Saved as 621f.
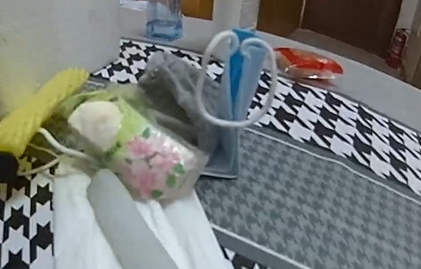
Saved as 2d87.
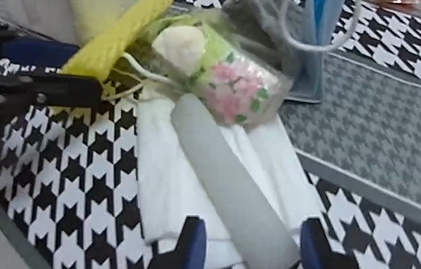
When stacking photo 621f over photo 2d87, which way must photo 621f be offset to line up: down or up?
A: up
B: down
A
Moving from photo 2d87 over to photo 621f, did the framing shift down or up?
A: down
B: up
B
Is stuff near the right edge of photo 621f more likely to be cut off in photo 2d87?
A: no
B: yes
B
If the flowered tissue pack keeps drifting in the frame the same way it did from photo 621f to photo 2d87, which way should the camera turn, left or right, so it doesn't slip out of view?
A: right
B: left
A
